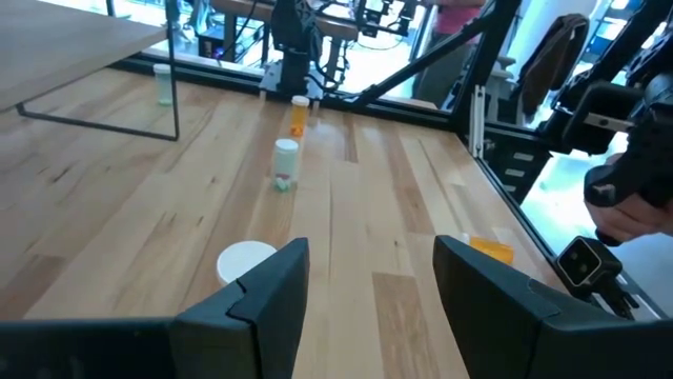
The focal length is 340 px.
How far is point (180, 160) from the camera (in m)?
0.443
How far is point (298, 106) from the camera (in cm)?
54.9
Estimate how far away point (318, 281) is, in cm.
32.5
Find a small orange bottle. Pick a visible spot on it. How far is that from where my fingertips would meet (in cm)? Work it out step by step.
Where the fingertips would meet: at (371, 252), depth ≈ 11.0 cm
Small orange bottle: at (300, 101), depth ≈ 54.5 cm
Forward = object depth − fingertip depth = 54.5 − 11.0 = 43.5 cm
Right of the fingertips ≈ -7.4 cm
Down from the fingertips ≈ -16.5 cm
Distance = √(forward² + right² + down²) = √(43.5² + (-7.4)² + (-16.5)²) = 47.1 cm
